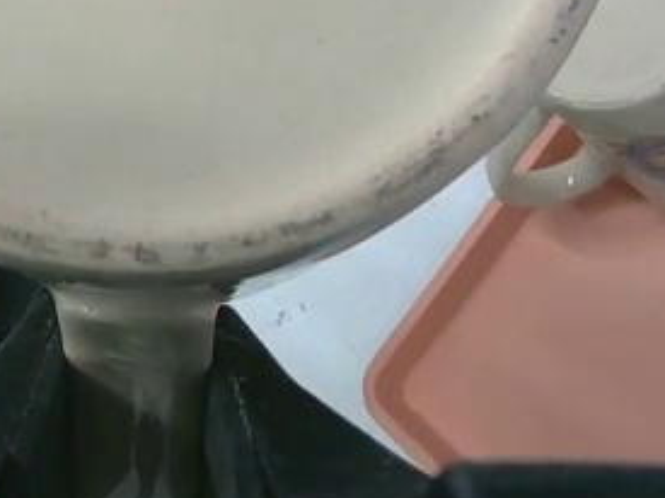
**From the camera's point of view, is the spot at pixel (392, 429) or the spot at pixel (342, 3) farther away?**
the spot at pixel (392, 429)

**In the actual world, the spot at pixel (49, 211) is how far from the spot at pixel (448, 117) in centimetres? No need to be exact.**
approximately 4 centimetres

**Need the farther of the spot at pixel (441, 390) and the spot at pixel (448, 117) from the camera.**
the spot at pixel (441, 390)

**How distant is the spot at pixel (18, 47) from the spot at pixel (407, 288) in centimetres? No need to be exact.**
approximately 44 centimetres

